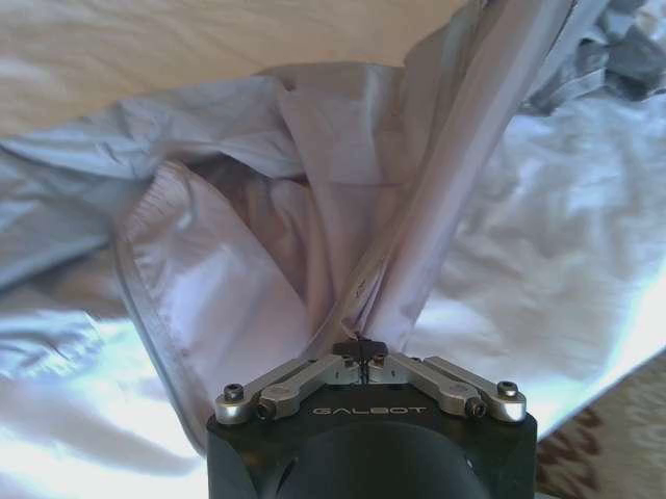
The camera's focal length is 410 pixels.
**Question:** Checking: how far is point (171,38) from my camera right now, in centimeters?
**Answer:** Somewhere near 48.4 centimeters.

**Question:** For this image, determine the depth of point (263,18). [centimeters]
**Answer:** 53.0 centimeters, roughly.

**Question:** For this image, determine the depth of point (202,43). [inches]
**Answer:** About 19.1 inches.

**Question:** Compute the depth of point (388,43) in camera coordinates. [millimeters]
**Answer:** Close to 529 millimeters.

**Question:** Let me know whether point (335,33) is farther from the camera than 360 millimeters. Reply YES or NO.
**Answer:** YES.

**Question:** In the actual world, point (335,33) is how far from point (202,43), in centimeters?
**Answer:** Roughly 16.8 centimeters.

